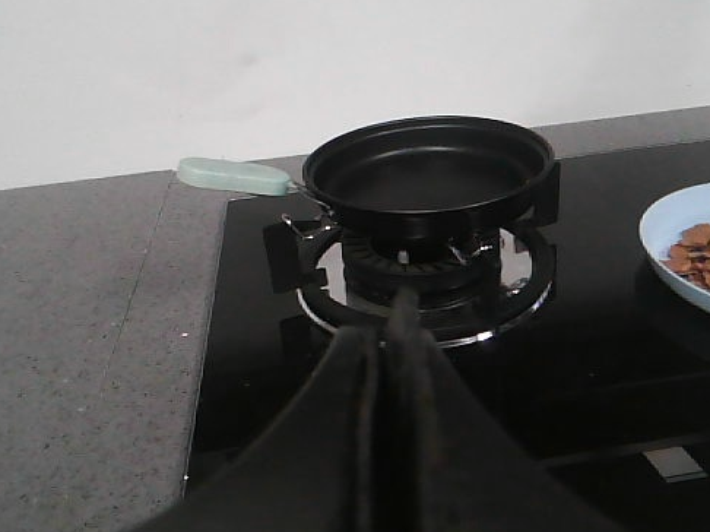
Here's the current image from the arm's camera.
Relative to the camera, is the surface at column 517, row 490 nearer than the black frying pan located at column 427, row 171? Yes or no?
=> yes
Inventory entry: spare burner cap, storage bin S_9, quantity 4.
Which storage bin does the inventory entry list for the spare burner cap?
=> The spare burner cap is listed in storage bin S_9.
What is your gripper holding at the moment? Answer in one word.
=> Nothing
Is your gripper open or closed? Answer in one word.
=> Closed
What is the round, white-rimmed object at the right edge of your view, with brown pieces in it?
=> A bowl or plate
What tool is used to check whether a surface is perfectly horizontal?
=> A spirit level
